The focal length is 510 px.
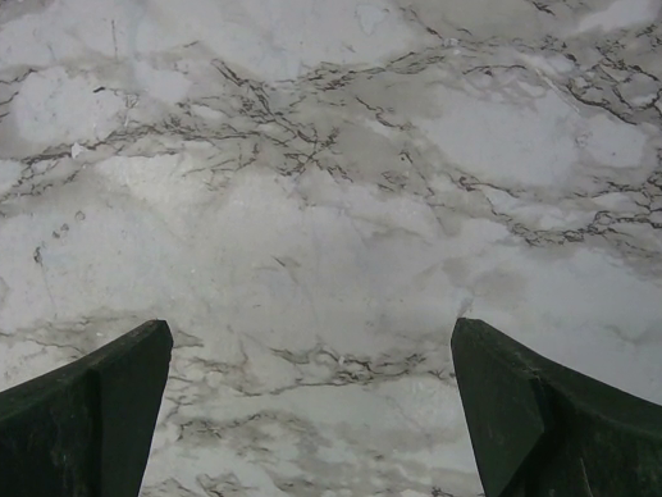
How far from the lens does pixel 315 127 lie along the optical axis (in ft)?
0.881

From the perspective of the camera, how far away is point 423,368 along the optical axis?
0.267 meters

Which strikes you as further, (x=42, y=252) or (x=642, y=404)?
(x=42, y=252)

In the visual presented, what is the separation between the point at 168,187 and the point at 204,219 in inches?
1.06

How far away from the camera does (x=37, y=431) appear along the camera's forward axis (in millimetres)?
80

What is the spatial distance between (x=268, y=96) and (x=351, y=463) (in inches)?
8.04

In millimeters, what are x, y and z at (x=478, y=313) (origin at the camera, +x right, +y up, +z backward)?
(77, -34, -262)

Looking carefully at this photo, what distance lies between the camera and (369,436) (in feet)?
0.893

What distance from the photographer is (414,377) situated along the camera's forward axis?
0.268m

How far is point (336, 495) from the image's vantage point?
0.276 m

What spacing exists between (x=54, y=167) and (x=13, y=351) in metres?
0.113

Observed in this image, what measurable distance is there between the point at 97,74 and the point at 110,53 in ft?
0.046

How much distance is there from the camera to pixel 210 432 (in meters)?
0.284

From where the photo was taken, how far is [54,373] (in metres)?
0.101

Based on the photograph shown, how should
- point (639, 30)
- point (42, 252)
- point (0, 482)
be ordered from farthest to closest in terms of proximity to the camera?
point (42, 252)
point (639, 30)
point (0, 482)

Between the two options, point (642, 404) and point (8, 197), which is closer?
point (642, 404)

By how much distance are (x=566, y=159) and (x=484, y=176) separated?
41 mm

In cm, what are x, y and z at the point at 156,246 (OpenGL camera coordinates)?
(-9.7, 0.1, -28.3)

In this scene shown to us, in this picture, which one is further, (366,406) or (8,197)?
(8,197)

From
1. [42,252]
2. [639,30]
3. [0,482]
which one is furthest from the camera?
[42,252]

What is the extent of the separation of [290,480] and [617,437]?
0.808 ft

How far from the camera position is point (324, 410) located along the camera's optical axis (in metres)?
0.275

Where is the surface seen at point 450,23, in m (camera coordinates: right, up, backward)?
(0.060, 0.114, -0.258)
